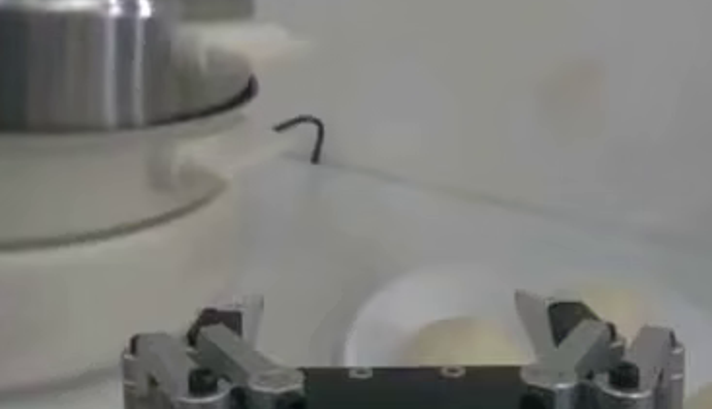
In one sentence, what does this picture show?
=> It shows a robot gripper's view of a white plate with pale, rounded items on it, beside a cream and metallic appliance.
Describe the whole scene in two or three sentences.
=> A two-fingered metal gripper reaches in from the bottom edge over a white surface, where a white plate holds pale, rounded items. On the left stands a large cream-coloured appliance with a shiny metal upper section. A plain, pale wall fills the background, with a short, bent dark piece in front of it.
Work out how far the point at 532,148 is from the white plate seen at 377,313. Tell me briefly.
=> They're about 12.7 in apart.
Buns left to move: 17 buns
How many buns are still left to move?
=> 17 buns
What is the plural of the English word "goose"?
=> The plural of "goose" is "geese".
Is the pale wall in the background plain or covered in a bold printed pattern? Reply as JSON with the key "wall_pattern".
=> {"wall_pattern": "plain"}
